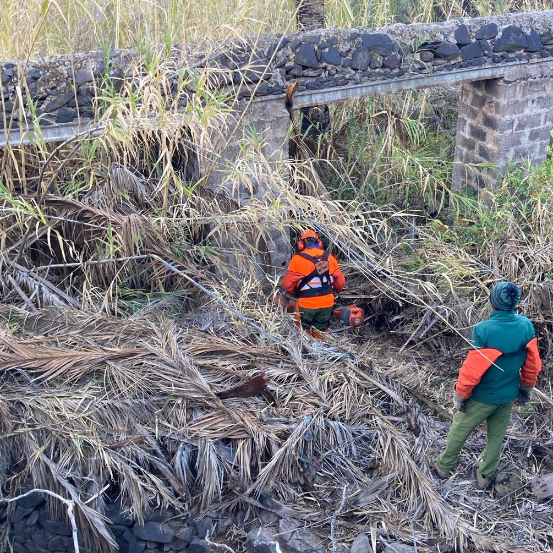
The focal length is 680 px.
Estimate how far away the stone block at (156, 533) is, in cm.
429.7
